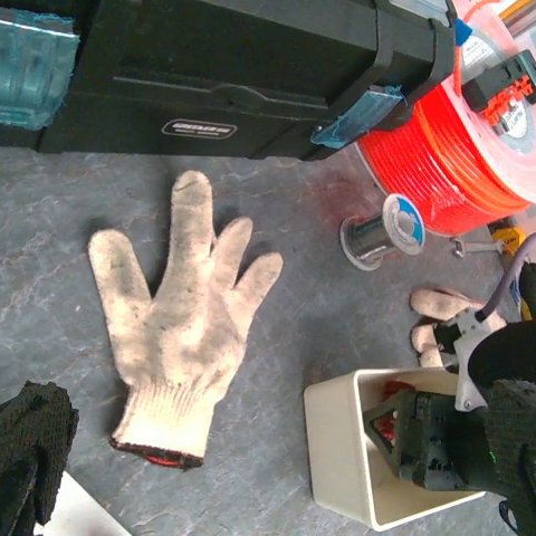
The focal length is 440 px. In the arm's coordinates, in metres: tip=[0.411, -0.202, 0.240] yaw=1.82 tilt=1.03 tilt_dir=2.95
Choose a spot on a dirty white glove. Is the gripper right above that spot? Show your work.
Dirty white glove: pixel (178, 341)
Spot straight below the gripper: (86, 467)
Gap right in the picture ≈ 0.039 m
Gap up in the picture ≈ 0.080 m
Picture right, in the arm's axes = (cos(yaw), sin(yaw)) = (cos(1.82), sin(1.82)) = (-0.247, 0.969)
Picture up, in the arm's axes = (-sin(yaw), cos(yaw)) = (-0.969, -0.247)
Move = gap right × picture right + gap up × picture up = 0.039 × (-0.247, 0.969) + 0.080 × (-0.969, -0.247) = (-0.087, 0.018) m
New position = tip + move = (0.411, -0.202) + (-0.087, 0.018) = (0.324, -0.184) m
Length of the move = √((-0.087)² + 0.018²) = 0.089 m
Lined up (within 0.02 m)? 0.089 ≥ 0.02, so no
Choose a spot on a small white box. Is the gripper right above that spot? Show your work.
Small white box: pixel (356, 486)
Spot straight below the gripper: (86, 467)
Gap right in the picture ≈ 0.177 m
Gap up in the picture ≈ -0.009 m
Picture right, in the arm's axes = (cos(yaw), sin(yaw)) = (cos(1.82), sin(1.82)) = (-0.247, 0.969)
Picture up, in the arm's axes = (-sin(yaw), cos(yaw)) = (-0.969, -0.247)
Move = gap right × picture right + gap up × picture up = 0.177 × (-0.247, 0.969) + (-0.009) × (-0.969, -0.247) = (-0.035, 0.174) m
New position = tip + move = (0.411, -0.202) + (-0.035, 0.174) = (0.376, -0.028) m
Length of the move = √((-0.035)² + 0.174²) = 0.177 m
Lined up (within 0.02 m)? 0.177 ≥ 0.02, so no
